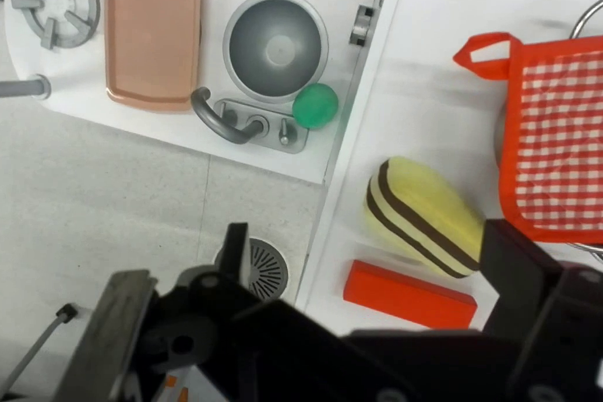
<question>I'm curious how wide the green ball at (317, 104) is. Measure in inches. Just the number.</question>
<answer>2.8</answer>
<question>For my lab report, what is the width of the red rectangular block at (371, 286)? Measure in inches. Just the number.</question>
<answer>1.3</answer>
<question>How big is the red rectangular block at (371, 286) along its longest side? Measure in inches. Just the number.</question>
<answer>3.7</answer>
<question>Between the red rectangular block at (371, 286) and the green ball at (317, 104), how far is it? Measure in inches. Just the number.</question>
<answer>14.4</answer>
